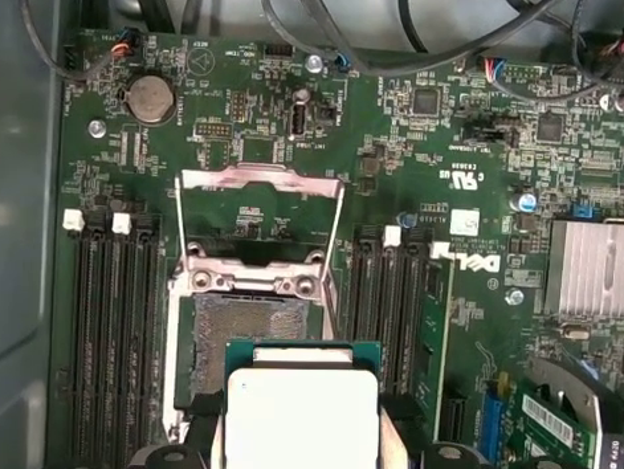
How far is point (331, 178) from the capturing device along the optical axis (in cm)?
24.2

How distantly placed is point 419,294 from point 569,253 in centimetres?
7.0

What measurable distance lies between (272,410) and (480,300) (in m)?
0.143

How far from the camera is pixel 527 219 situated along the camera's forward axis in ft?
0.817

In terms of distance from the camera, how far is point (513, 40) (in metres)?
0.257

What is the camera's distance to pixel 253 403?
0.474ft

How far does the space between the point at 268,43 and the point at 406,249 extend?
11.2 centimetres

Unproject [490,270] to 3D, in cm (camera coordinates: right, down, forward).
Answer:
(8.4, 1.7, 25.4)

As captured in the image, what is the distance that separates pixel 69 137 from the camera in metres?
0.230

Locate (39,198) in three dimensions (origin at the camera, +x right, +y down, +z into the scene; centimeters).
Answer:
(-11.8, -1.6, 21.8)

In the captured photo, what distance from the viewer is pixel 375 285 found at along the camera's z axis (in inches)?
9.62

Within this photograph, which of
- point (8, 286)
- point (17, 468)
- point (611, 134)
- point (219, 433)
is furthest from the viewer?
point (611, 134)

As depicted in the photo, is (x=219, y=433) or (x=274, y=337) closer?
(x=219, y=433)

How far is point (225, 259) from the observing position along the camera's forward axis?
23.5cm

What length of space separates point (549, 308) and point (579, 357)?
0.031m

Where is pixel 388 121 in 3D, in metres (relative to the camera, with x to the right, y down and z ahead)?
(0.035, -0.052, 0.243)

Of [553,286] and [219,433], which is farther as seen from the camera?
[553,286]

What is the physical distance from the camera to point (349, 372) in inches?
5.80

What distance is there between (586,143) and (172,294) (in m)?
0.206

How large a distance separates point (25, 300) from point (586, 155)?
26.1 centimetres

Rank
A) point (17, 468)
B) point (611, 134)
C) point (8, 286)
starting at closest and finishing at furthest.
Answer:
point (8, 286) → point (17, 468) → point (611, 134)

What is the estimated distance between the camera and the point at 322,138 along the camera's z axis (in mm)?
241

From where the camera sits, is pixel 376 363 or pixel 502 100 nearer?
pixel 376 363
